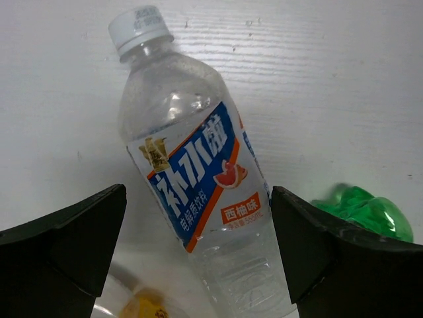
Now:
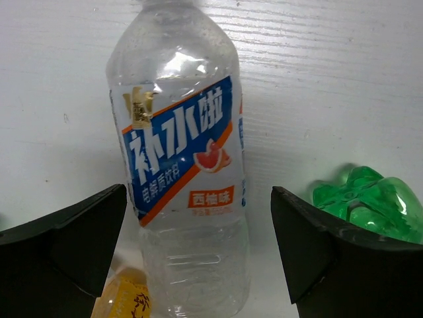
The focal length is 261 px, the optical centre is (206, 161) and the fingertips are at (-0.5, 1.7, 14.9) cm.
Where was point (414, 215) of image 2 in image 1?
[402, 231]
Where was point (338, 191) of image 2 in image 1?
[333, 210]
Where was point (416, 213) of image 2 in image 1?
[404, 229]
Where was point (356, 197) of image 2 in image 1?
[350, 216]
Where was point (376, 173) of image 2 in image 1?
[366, 192]
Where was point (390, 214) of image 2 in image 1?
[381, 231]
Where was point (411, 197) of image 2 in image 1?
[399, 215]
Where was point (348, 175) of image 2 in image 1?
[341, 195]
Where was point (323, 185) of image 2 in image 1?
[319, 205]
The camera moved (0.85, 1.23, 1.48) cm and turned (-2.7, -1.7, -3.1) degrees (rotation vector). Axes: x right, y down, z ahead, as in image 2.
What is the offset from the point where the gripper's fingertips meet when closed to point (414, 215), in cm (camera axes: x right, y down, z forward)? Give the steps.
Same point in image 1: (402, 231)
Lens distortion: small
Without the rotation = (402, 231) rotated by (2.7, 1.7, 3.1) degrees = (408, 230)
Disparity in y = 230 - 215 = 15 px
Pixels from centre = 230 - 161 = 69 px
Depth = (focal length * move down - pixels from centre * move ahead) / disparity = (261 * 1.23 - 69 * 1.48) / 15 = (321.03 - 102.12) / 15 = 218.91 / 15 = 14.6 cm
Right of the camera ≈ 11.8 cm
Down from the camera ≈ 3.1 cm
From the fingertips = (right, down, depth) - fingertips = (11.8, 3.1, 14.6) - (-0.5, 1.7, 14.9) = (12.3, 1.4, -0.3) cm
Would closing now pinch that exact spot? no
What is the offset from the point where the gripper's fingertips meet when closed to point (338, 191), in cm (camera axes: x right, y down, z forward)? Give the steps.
Same point in image 1: (333, 210)
Lens distortion: small, but the parallax is too slight for a reliable depth
Estimated depth ≈ 16.8 cm
Right of the camera = (x - centre x) * depth / focal length = (338 - 206) * 16.8 / 261 = 8.5 cm
Down from the camera = (y - centre y) * depth / focal length = (191 - 161) * 16.8 / 261 = 1.9 cm
From the fingertips = (right, down, depth) - fingertips = (8.5, 1.9, 16.8) - (-0.5, 1.7, 14.9) = (9.0, 0.2, 1.9) cm
Would closing now pinch that exact spot? no
